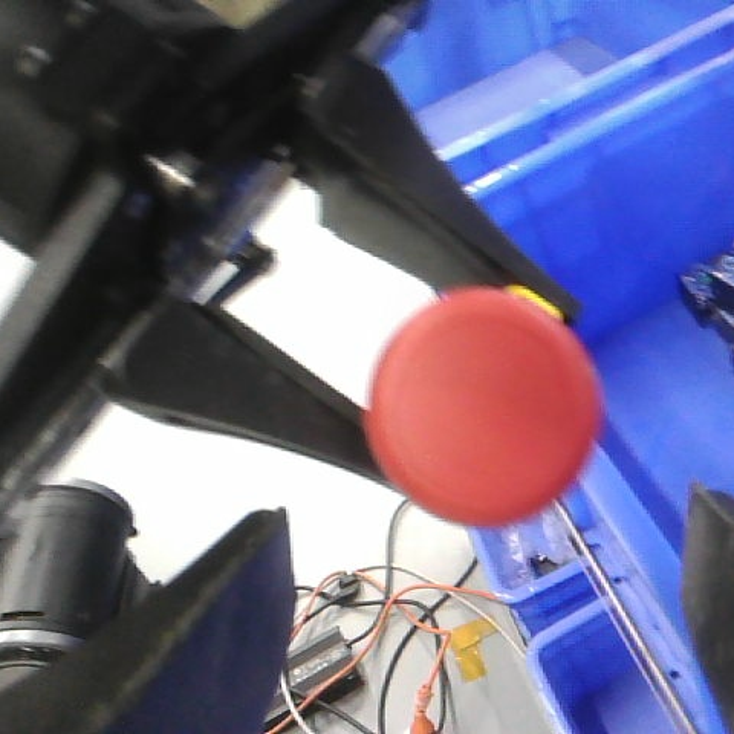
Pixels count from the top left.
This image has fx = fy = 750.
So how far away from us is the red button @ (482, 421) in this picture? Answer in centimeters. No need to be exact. 12
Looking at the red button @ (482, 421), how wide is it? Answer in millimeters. 36
